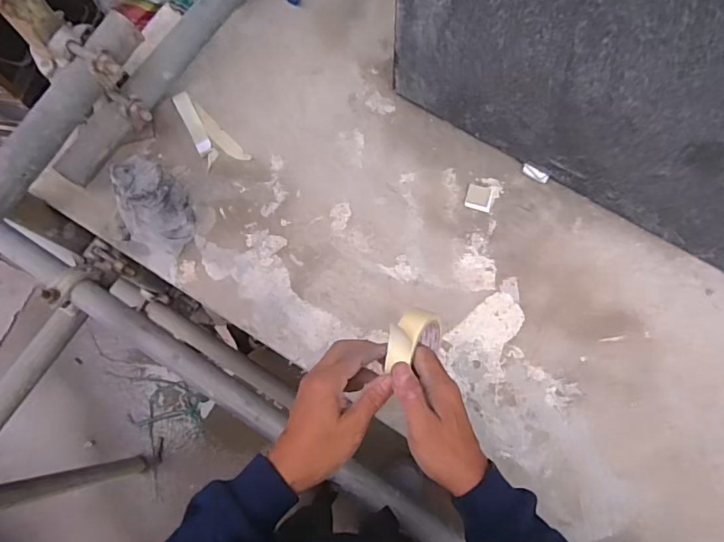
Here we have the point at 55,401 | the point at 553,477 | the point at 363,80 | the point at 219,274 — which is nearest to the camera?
the point at 553,477

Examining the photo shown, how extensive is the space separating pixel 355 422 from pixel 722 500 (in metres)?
0.538

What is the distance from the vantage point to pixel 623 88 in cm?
52.2

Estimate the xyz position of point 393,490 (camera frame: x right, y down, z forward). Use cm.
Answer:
(4.7, 32.8, 73.1)

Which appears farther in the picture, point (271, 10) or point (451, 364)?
point (271, 10)

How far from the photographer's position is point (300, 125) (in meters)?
0.789

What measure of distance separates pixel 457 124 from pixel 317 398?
0.514 metres

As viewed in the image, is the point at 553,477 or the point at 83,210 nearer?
the point at 553,477

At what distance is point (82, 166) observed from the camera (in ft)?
2.299

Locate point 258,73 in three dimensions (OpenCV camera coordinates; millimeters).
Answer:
(-174, -334, 825)

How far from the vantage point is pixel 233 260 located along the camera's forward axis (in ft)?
2.377

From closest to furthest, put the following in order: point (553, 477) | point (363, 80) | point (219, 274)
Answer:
point (553, 477)
point (219, 274)
point (363, 80)

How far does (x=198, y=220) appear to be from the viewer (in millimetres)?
739

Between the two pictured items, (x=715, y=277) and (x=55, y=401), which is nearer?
(x=715, y=277)

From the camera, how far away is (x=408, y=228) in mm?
730

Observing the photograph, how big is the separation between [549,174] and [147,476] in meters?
1.316

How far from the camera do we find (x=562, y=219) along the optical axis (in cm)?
72.8

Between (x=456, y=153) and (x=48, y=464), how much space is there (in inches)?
57.61

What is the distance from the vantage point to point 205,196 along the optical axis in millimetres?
753

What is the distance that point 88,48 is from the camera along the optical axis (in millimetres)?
629

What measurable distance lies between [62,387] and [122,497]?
0.371 metres

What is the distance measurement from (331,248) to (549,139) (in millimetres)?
338

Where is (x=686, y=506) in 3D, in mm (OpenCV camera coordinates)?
(415, 301, 625)
